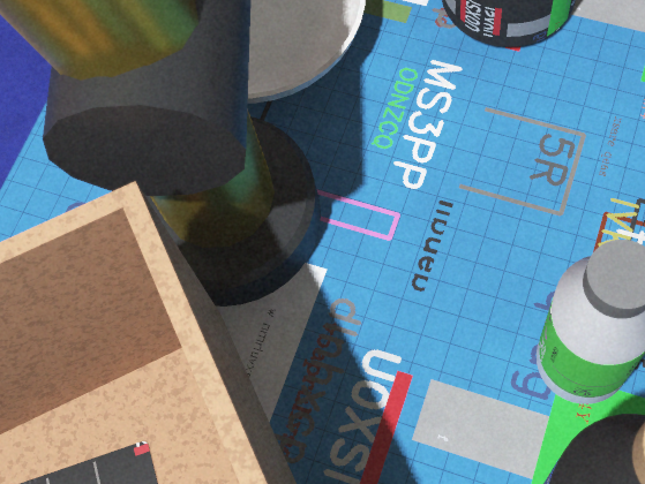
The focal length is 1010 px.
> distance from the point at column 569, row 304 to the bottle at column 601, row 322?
18 mm
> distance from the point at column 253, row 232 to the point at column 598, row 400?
197 mm
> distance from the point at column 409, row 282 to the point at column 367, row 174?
70 mm
